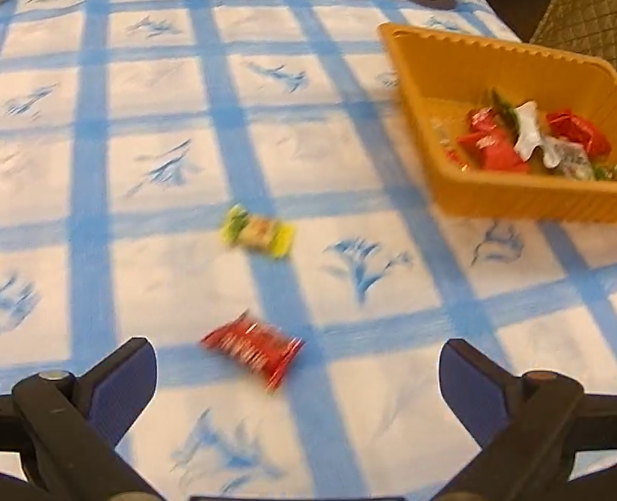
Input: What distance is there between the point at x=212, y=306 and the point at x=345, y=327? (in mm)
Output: 84
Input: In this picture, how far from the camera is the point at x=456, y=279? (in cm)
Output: 38.6
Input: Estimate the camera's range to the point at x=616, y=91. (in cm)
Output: 50.6
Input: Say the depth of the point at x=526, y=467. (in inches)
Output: 2.7
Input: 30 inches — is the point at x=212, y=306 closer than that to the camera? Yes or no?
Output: Yes
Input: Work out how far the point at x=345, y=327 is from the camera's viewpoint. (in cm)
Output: 34.7
